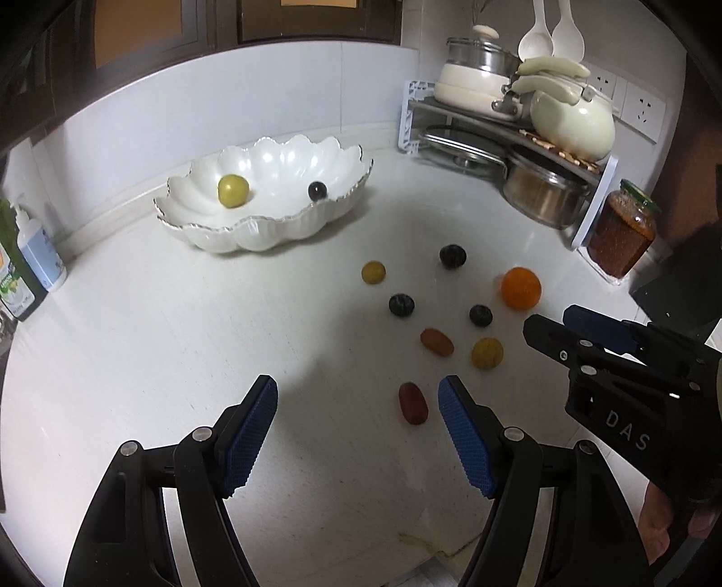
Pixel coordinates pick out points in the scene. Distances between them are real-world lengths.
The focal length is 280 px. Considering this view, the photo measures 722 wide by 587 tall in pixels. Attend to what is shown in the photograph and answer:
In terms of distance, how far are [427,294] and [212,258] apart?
24.5cm

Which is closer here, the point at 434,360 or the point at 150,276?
the point at 434,360

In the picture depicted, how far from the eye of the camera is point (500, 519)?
42 mm

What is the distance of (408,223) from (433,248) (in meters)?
0.056

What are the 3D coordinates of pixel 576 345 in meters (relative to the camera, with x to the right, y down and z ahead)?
(0.100, 0.018, 0.097)

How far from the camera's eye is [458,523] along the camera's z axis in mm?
133

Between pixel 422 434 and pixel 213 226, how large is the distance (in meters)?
0.338

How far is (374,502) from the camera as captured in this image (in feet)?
0.478

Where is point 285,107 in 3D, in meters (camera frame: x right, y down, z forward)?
(-0.129, -0.357, 0.393)

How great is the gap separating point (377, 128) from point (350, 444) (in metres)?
0.582

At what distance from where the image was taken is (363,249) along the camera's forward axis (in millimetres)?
304

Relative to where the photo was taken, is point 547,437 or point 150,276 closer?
point 547,437

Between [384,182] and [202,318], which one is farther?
[384,182]

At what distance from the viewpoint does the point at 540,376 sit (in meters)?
0.204

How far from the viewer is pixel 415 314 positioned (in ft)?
0.808

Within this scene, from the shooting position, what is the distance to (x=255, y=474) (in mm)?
153

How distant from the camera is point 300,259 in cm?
29.1

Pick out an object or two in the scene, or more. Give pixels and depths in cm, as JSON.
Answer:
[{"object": "dark red oval fruit", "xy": [412, 403], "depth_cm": 18.1}]
